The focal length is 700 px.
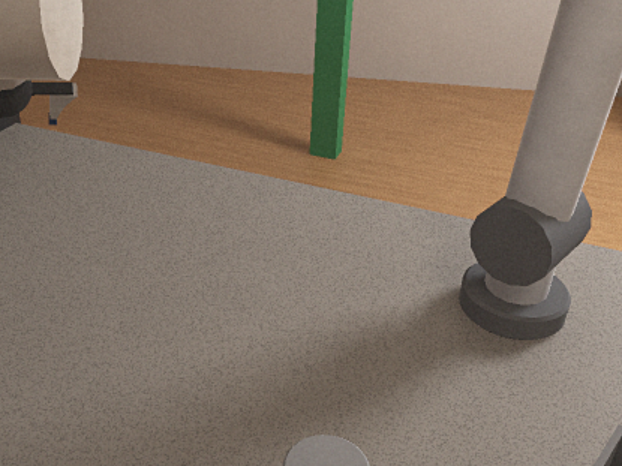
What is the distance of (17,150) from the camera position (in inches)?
47.68

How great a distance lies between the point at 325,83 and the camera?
2567 millimetres

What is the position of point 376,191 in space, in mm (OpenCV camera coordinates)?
(235, -151, 2520)

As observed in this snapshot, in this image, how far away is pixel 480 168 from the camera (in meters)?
2.709

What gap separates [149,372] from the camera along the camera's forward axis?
2.516 feet

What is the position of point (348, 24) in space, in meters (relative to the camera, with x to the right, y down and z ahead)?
(0.130, -0.734, 2.473)

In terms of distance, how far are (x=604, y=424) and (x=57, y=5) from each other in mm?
652

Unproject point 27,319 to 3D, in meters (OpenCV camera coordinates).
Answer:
(-0.343, 0.105, 0.831)

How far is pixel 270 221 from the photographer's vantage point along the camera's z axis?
3.445 ft

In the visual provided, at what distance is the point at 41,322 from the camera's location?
82.7cm

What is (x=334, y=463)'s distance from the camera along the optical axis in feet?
1.833

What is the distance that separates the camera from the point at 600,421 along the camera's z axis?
2.437 ft

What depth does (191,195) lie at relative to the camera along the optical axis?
110.4cm
